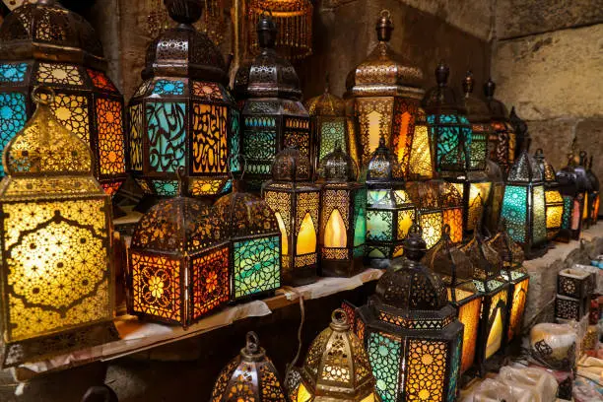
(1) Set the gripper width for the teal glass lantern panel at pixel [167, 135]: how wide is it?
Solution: 0.3ft
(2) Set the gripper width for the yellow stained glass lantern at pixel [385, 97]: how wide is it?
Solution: 0.7ft
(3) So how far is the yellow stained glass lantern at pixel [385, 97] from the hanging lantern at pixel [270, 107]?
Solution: 1.3ft
